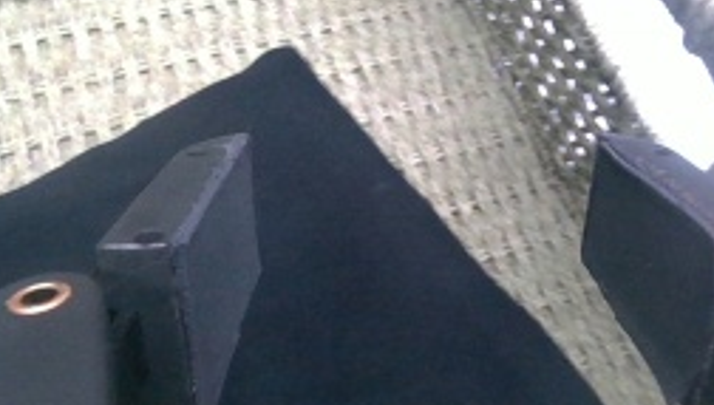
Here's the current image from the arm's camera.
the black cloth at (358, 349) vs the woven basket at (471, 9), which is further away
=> The woven basket.
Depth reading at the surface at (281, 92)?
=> 10.1 inches.
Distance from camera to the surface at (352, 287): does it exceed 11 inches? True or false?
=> False.
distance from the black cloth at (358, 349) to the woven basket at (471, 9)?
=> 6.5 inches.
